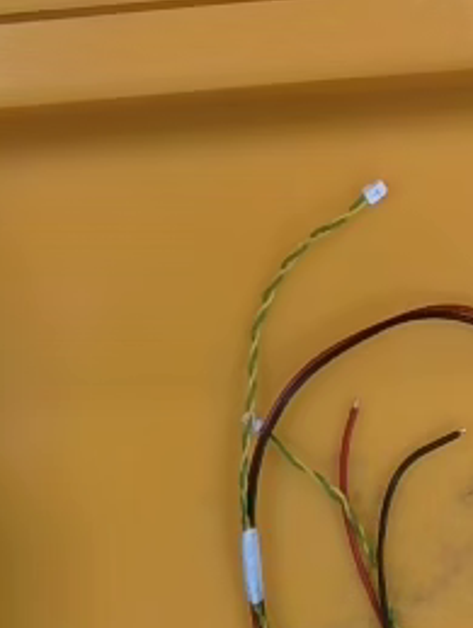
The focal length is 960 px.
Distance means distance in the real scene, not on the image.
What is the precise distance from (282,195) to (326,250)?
1.8cm

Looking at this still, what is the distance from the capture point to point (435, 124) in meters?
0.24

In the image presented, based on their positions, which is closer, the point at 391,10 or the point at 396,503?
the point at 391,10

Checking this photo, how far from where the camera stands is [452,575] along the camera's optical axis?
10.52 inches

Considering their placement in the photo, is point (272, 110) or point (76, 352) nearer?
point (272, 110)

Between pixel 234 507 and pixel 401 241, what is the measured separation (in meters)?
0.09

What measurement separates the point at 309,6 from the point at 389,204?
0.264 ft

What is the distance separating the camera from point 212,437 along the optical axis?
262 mm

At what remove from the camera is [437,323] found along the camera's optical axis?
0.25 meters

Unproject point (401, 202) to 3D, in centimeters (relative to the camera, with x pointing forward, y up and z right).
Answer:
(24.1, 2.8, 4.2)

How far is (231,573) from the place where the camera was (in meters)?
0.27

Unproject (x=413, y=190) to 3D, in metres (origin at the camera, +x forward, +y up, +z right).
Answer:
(0.240, 0.031, 0.045)

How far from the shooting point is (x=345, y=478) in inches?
10.33

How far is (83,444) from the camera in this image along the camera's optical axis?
0.27 meters

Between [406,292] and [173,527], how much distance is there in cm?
9.2

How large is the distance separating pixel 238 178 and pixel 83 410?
76 millimetres

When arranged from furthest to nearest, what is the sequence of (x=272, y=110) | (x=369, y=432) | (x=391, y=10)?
(x=369, y=432)
(x=272, y=110)
(x=391, y=10)

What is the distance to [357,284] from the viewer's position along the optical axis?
0.25m

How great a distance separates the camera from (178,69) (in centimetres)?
17.6

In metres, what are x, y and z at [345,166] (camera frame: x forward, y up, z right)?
(0.240, 0.037, 0.028)

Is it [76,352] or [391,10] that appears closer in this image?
[391,10]

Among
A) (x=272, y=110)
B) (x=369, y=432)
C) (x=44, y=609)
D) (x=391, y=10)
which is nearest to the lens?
(x=391, y=10)

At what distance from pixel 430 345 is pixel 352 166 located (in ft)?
0.17
